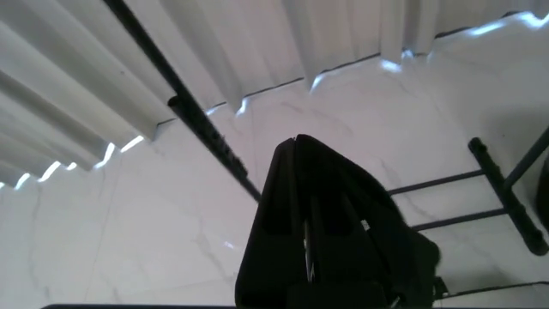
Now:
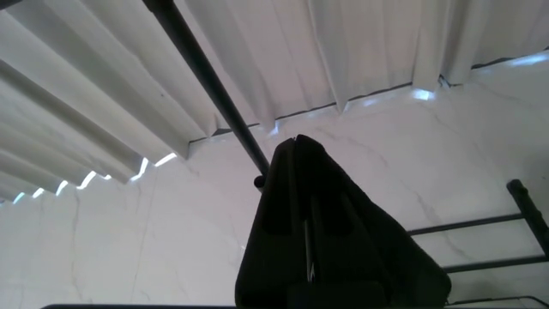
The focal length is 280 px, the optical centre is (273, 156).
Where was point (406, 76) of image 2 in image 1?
[371, 48]
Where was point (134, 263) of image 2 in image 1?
[95, 249]
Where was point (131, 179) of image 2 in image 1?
[95, 167]
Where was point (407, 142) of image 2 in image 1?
[372, 111]
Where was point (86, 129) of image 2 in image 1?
[42, 110]
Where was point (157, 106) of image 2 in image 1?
[118, 86]
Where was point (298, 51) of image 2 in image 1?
[257, 20]
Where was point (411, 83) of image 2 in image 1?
[379, 54]
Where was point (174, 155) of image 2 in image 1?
[141, 139]
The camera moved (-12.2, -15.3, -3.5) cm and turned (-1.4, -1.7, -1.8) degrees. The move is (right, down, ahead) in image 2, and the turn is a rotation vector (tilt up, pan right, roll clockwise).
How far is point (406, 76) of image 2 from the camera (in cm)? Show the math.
Match in image 1: (371, 48)
Lens distortion: small
Corrected for the turn = (371, 48) rotated by (1.4, 1.7, 1.8) degrees = (385, 42)
Shift in y = 42 - 76 = -34 px
Pixels from centre = 42 - 156 = -114 px
Depth = (focal length × move down - pixels from centre × move ahead) / shift = (280 × (-15.3) - (-114) × (-3.5)) / (-34) = (-4284 - 399) / (-34) = -4683 / (-34) = 137.7 cm
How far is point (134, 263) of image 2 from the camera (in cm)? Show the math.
Match in image 1: (95, 249)
Lens distortion: small
Corrected for the turn = (95, 249) rotated by (1.4, 1.7, 1.8) degrees = (105, 235)
Shift in x = 105 - 134 = -29 px
Pixels from centre = 105 - 273 = -168 px
Depth = (focal length × move right - pixels from centre × move ahead) / shift = (280 × (-12.2) - (-168) × (-3.5)) / (-29) = (-3416 - 588) / (-29) = -4004 / (-29) = 138.1 cm
